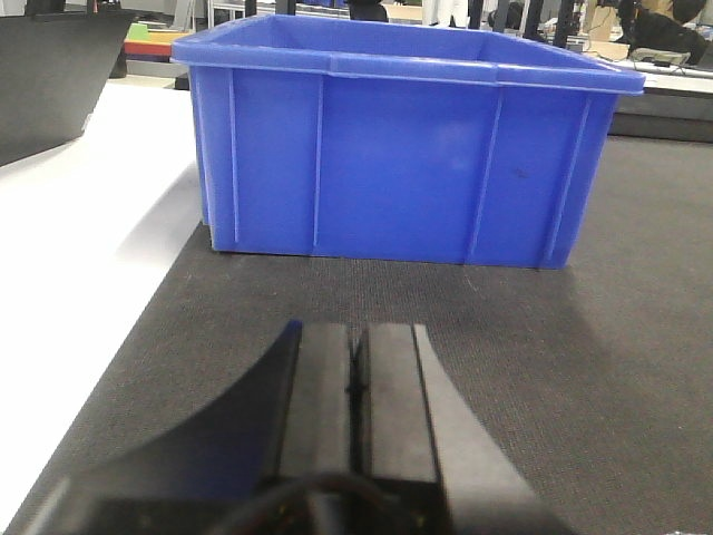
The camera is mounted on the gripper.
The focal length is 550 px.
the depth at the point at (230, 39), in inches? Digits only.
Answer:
20.1
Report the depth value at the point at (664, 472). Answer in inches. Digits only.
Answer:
11.1
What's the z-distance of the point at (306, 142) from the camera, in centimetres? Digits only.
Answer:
43.2
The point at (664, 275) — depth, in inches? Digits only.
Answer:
19.9
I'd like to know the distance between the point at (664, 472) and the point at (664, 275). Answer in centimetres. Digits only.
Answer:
27.2
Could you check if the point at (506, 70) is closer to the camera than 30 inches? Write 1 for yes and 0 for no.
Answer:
1
